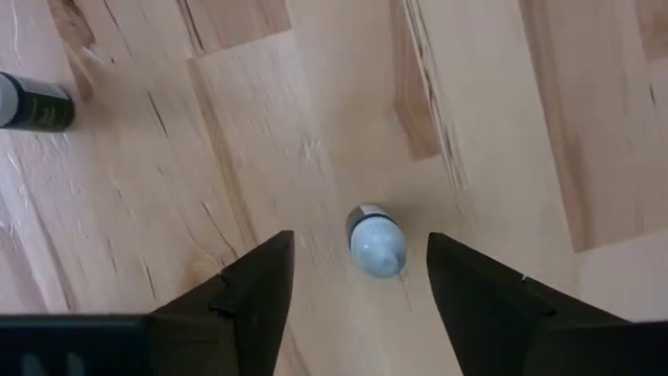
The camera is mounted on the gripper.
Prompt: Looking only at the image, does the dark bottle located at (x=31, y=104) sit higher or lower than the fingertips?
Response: higher

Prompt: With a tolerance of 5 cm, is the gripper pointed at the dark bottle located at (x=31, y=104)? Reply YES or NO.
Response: NO

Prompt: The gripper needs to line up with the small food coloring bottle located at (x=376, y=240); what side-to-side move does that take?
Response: right 0.2 cm

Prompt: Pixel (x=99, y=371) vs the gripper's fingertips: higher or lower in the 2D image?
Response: lower

